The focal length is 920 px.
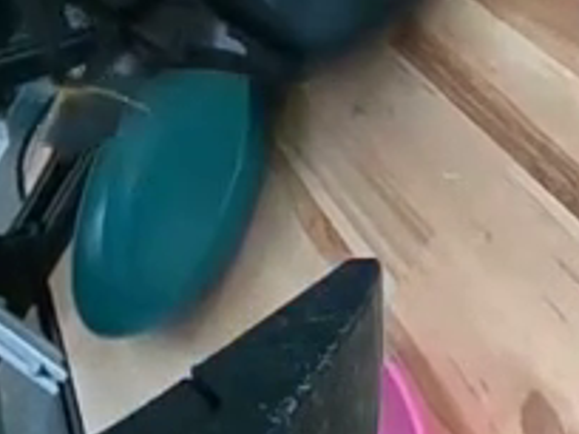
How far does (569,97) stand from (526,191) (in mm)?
43

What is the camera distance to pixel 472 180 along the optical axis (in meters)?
0.40

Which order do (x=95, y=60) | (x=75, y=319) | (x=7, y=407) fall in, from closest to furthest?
1. (x=95, y=60)
2. (x=75, y=319)
3. (x=7, y=407)

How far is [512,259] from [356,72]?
0.17 m

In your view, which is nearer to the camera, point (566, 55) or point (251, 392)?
point (251, 392)

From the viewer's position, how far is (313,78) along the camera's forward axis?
53.5cm

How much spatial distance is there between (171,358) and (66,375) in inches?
5.58

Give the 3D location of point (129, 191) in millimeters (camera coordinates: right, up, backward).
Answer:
(-106, 19, -667)

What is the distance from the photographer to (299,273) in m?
0.49

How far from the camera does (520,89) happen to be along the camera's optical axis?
39.4cm

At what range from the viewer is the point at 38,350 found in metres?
0.70

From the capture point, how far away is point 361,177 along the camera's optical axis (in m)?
0.47

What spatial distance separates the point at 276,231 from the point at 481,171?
15.2 centimetres

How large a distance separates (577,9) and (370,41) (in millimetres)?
140

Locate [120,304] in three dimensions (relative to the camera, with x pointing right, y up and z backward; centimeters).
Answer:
(-10.1, -5.4, -61.6)

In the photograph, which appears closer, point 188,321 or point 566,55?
point 566,55

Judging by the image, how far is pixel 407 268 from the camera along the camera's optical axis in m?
0.42

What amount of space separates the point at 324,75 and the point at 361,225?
0.366 ft

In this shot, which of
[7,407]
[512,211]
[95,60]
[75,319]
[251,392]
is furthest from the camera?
[7,407]

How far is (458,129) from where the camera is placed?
420 mm

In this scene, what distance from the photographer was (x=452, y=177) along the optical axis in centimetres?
41.3

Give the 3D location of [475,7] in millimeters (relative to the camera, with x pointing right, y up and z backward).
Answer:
(91, 102, -437)
